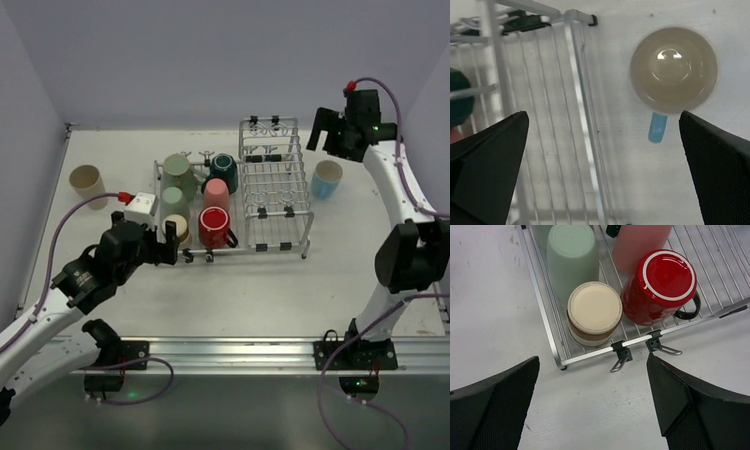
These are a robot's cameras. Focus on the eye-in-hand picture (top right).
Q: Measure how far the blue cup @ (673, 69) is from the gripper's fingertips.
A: 115 millimeters.
